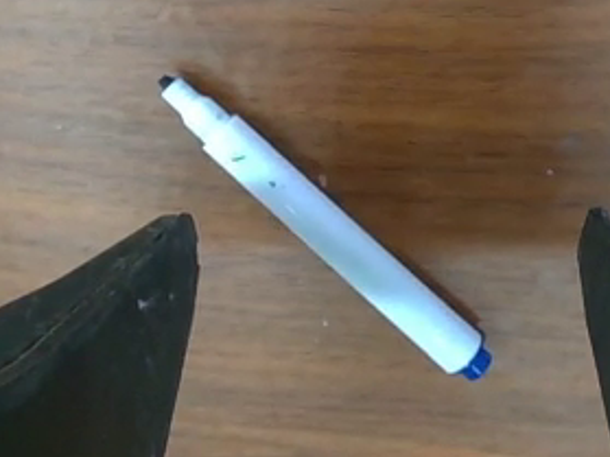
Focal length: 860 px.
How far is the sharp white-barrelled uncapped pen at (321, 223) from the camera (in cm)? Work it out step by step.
Real span ≈ 8.6 cm
Endpoints: (161, 78), (483, 371)
Span in pixels = sqrt((483 - 161)^2 + (371 - 78)^2) = 435 px
Distance from the camera = focal length * real span / span in pixels = 860 * 8.6 / 435 = 17.0 cm
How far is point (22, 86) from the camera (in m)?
0.165
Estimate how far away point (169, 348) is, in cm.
13.0
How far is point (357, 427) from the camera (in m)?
0.187
